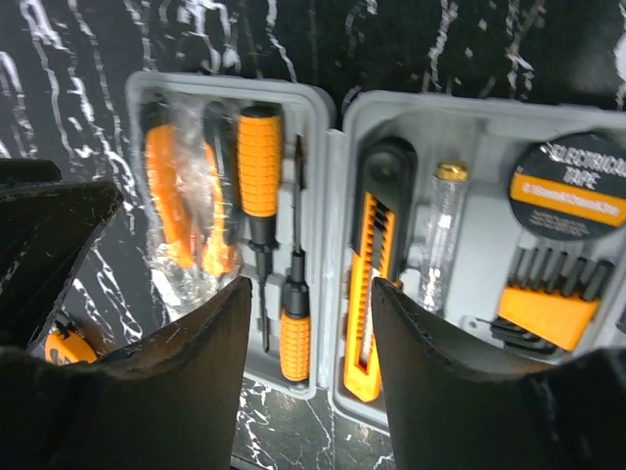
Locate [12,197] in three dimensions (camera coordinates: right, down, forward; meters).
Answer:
(-0.107, -0.015, 0.133)

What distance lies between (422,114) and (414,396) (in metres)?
0.123

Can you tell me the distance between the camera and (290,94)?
0.170 metres

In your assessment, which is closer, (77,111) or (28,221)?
(28,221)

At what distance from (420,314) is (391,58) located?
0.120m

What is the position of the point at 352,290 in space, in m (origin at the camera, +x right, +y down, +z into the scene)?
(0.019, 0.027, 0.206)

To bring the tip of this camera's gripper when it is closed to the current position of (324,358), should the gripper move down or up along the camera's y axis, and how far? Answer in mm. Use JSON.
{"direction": "down", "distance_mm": 55}

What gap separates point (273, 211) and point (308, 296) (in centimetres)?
5.5

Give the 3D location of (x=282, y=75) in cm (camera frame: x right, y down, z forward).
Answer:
(-1.8, -8.2, 19.3)

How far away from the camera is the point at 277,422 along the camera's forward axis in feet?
1.077

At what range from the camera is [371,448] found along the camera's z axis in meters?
0.292

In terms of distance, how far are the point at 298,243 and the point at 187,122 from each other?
0.087 meters

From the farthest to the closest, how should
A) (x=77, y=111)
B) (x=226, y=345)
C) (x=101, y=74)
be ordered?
(x=77, y=111) → (x=101, y=74) → (x=226, y=345)

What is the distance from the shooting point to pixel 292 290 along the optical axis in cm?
22.4

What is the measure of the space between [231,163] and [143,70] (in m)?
0.088

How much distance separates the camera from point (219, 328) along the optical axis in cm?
9.8

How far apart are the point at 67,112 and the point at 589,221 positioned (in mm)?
320

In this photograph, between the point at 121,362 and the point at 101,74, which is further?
the point at 101,74

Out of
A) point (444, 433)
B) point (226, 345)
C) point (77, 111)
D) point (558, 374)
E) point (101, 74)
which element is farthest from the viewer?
point (77, 111)

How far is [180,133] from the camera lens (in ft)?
0.675

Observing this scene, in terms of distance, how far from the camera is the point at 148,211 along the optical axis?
279mm

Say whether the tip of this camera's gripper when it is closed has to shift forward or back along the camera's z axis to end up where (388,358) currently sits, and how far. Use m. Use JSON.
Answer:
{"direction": "back", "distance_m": 0.033}

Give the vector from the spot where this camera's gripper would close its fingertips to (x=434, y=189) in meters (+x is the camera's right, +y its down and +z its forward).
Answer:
(0.053, -0.041, 0.017)

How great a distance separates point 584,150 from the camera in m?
0.138

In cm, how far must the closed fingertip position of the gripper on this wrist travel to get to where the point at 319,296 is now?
6.8

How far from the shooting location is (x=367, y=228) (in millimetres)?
184

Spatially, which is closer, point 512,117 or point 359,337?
point 512,117
